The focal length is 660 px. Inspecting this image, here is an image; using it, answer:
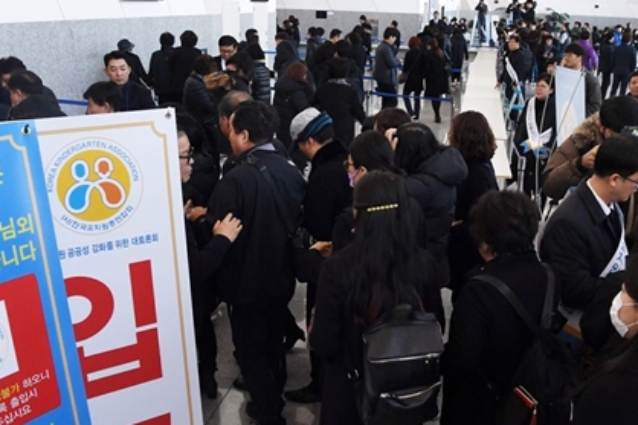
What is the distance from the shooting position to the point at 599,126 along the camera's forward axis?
3.71 m

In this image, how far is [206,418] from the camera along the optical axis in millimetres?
3529

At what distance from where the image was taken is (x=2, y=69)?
17.5ft

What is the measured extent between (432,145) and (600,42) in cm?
1426

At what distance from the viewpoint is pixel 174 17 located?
10127 mm

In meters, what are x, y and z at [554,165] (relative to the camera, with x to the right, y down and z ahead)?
(1.43, -0.28, 3.92)

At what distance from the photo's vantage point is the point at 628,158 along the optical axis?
2.39m

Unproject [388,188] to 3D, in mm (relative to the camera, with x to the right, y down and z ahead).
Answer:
(213, -72, 2015)

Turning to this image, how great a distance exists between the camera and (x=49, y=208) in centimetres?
182

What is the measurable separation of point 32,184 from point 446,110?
1110 centimetres

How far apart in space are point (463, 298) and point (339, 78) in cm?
478

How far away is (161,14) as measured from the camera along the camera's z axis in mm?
9711

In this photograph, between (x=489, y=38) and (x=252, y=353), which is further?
(x=489, y=38)

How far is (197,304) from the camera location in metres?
3.42

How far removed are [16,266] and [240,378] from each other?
2.28 m

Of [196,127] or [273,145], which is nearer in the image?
[273,145]

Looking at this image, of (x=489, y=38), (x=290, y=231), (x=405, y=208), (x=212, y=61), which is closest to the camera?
(x=405, y=208)

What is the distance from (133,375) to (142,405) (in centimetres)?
12

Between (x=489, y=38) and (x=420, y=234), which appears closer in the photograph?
(x=420, y=234)

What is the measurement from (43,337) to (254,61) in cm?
570

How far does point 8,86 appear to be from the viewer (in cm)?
471

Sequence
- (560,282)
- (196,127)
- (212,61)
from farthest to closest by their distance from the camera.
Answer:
(212,61), (196,127), (560,282)

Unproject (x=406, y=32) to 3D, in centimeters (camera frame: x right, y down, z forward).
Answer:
(268, -542, 2006)
